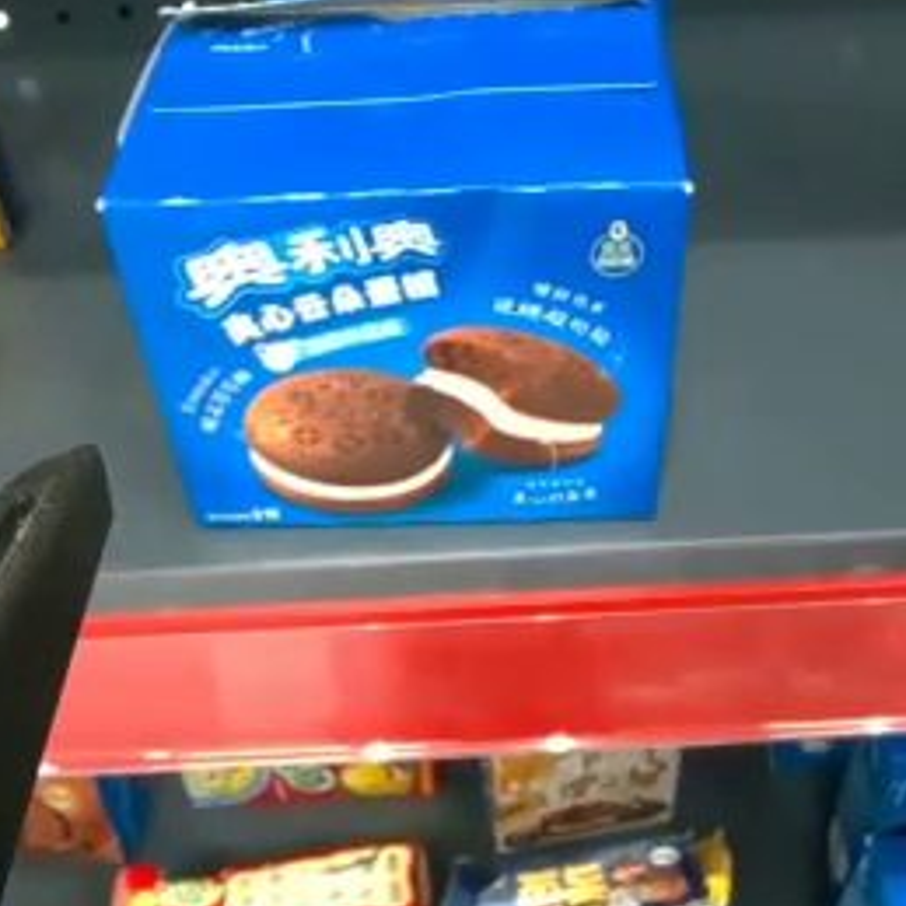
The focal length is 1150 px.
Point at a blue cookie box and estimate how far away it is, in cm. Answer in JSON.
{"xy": [428, 162], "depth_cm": 22.3}
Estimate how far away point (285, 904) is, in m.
0.577
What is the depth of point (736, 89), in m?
0.406
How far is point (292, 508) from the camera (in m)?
0.278
